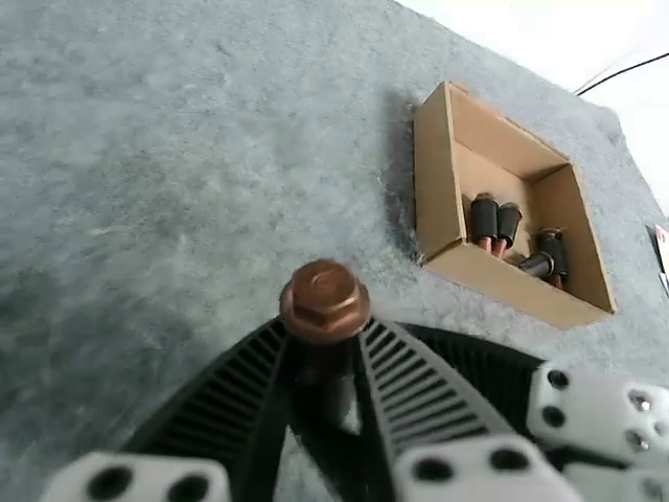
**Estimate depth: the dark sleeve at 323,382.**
12.3 centimeters

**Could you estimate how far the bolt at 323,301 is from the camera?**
11.3 centimeters

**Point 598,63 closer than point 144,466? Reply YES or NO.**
NO

